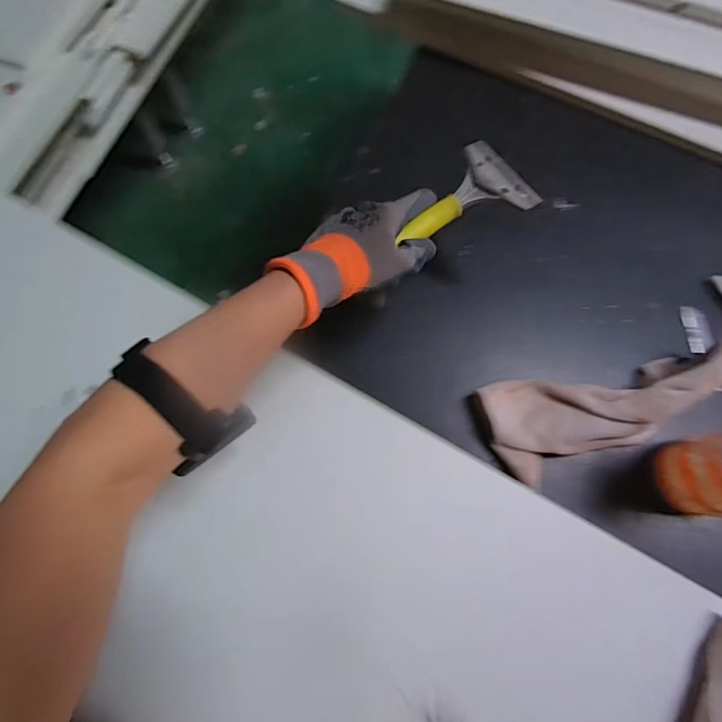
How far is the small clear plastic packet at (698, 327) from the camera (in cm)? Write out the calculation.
Endpoints: (689, 306), (704, 354)
True size ≈ 5.9 cm
Apparent size = √((704 - 689)² + (354 - 306)²) = 50 px
Focal length ≈ 440 px
Distance from the camera = focal length · true size / apparent size = 440 · 5.9 / 50 = 51.9 cm
